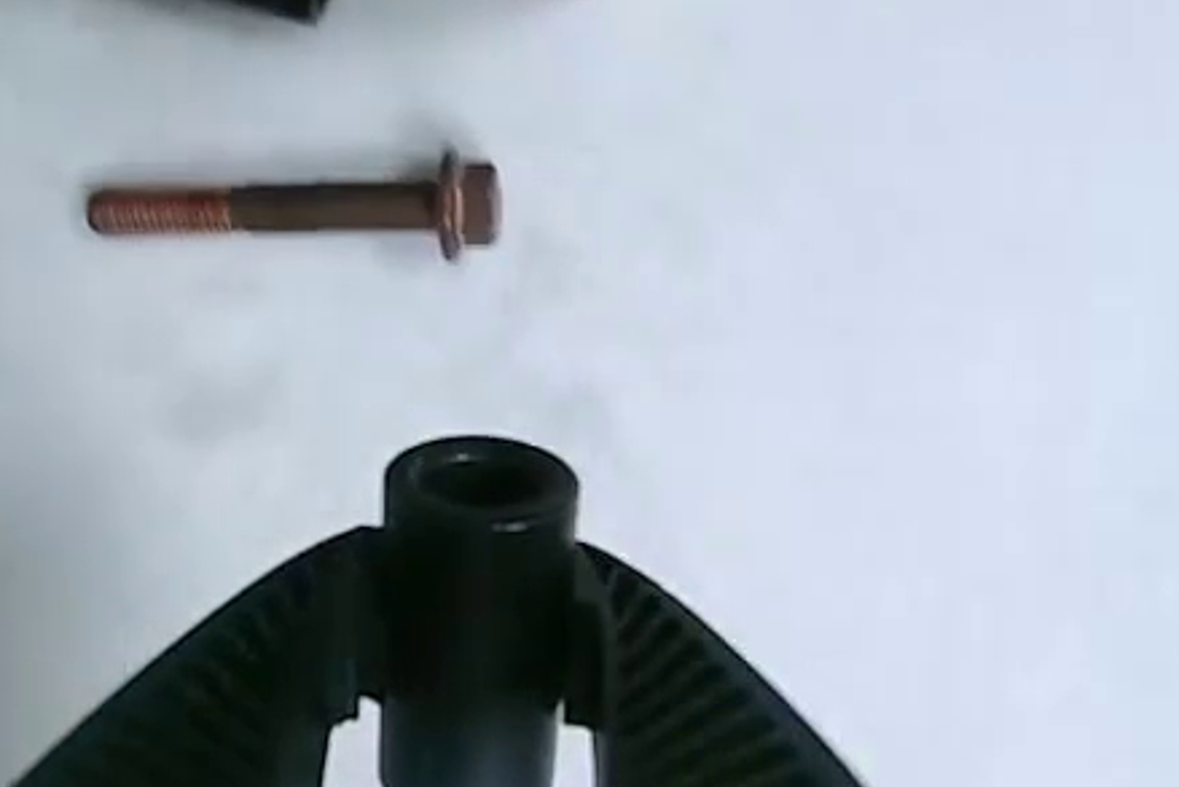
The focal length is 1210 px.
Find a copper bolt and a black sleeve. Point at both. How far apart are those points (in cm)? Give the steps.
Copper bolt: at (288, 208), depth ≈ 21.6 cm
Black sleeve: at (474, 662), depth ≈ 12.6 cm
Gap across the image ≈ 7.1 cm
Depth gap = 21.6 - 12.6 = 9.0 cm
Straight-line distance = √(gap across the image² + depth gap²) = √(7.1² + 9.0²) = 11.5 cm
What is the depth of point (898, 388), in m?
0.233
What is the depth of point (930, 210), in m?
0.225
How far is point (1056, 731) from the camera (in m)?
0.249
